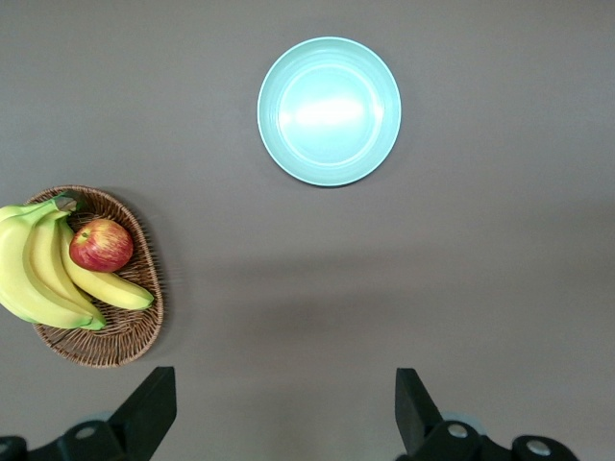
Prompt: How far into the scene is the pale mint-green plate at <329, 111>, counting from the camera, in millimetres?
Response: The pale mint-green plate at <329, 111> sits about 526 mm away.

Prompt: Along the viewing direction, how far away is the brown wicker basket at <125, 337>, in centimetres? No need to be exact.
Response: 58 cm, roughly.

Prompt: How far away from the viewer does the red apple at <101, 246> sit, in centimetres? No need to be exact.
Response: Roughly 49 cm.

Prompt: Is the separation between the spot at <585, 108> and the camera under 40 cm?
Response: no

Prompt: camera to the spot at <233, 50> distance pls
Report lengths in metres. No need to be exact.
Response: The spot at <233, 50> sits about 0.52 m away.

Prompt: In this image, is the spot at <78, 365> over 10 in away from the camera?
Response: yes

